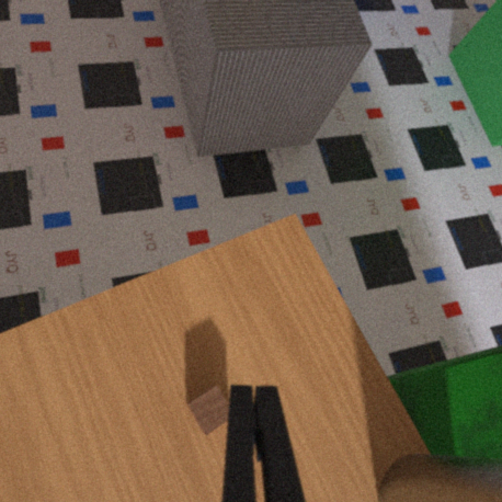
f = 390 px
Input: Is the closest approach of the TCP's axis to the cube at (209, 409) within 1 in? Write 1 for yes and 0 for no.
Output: 0
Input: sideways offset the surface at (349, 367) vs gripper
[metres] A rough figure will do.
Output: right: 0.07 m
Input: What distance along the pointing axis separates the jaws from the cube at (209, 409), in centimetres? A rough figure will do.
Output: 6 cm
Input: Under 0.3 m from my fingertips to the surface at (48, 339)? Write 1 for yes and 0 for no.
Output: 1
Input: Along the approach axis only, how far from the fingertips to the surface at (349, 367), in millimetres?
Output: 101 mm
